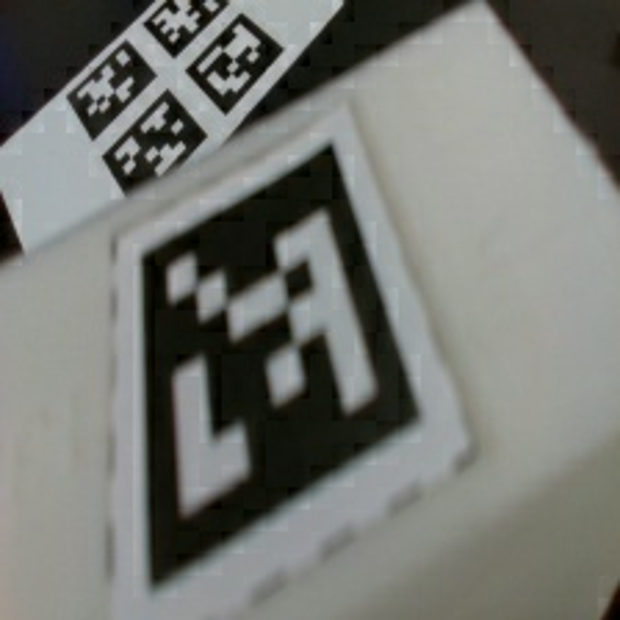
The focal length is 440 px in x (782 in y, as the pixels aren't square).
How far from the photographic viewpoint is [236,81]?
27.6 cm

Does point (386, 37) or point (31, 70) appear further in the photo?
point (31, 70)

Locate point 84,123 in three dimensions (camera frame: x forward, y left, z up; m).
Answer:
(0.288, 0.151, 0.067)

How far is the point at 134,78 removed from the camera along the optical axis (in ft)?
0.979

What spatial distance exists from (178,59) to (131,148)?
5.5cm

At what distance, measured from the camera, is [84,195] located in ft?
0.843

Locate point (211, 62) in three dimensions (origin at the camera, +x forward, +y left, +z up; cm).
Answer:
(29.0, 6.8, 9.1)

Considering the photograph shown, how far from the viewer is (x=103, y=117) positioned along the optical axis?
0.940 feet

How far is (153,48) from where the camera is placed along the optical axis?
31.0 centimetres

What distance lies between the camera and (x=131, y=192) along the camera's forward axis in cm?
25.0

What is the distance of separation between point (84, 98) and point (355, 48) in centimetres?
18.5

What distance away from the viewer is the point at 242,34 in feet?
0.976

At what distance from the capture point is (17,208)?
0.864ft

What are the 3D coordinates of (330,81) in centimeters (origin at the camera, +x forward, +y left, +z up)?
(25.8, -1.0, 7.4)

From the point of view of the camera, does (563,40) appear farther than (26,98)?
No

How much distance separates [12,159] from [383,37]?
244mm

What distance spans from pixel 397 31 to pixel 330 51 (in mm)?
41

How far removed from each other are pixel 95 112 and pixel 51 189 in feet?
0.144

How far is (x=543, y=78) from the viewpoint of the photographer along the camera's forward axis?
0.225m

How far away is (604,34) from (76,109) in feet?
1.053
